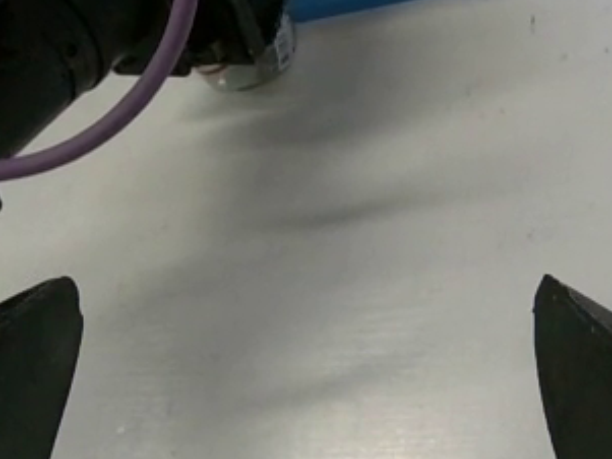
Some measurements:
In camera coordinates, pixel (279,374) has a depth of 380 mm.
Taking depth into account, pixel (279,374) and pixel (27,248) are 190 mm apart.
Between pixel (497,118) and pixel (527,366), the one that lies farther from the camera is pixel (497,118).
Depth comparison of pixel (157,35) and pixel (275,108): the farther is pixel (275,108).
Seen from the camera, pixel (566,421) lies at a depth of 128 mm.
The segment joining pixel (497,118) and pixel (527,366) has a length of 126 mm.
